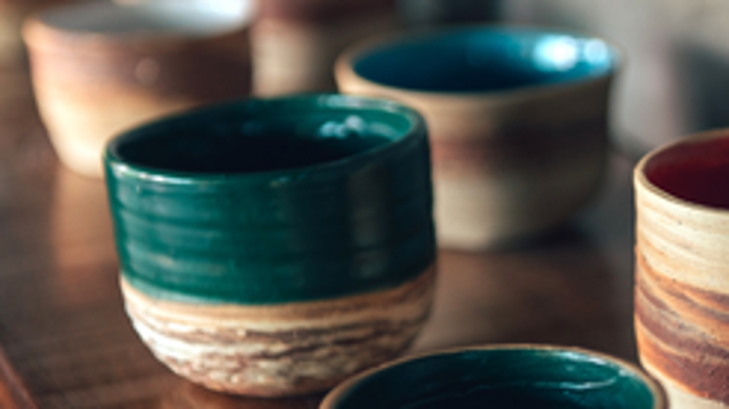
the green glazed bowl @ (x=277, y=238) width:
93 millimetres
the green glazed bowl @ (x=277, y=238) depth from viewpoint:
672 millimetres
